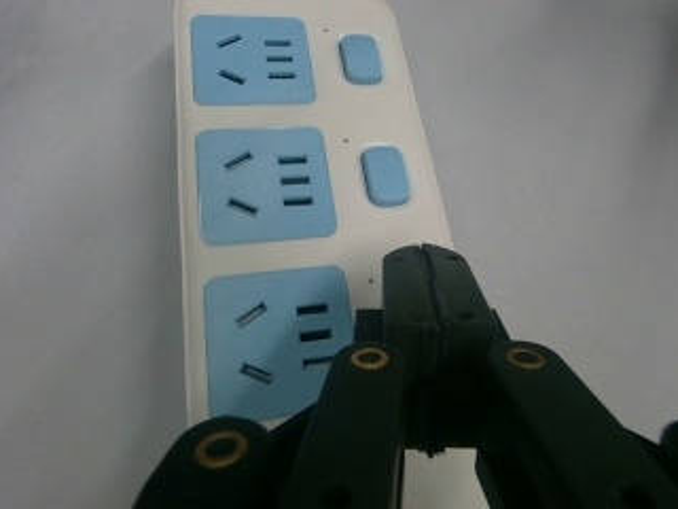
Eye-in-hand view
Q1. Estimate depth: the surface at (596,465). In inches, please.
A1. 1.9 inches

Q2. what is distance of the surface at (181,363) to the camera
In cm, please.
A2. 13.4 centimeters

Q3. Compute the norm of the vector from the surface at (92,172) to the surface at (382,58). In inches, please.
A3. 3.9 inches

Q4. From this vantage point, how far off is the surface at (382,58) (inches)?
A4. 5.8 inches

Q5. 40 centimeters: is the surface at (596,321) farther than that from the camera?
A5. No

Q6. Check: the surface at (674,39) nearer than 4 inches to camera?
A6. No

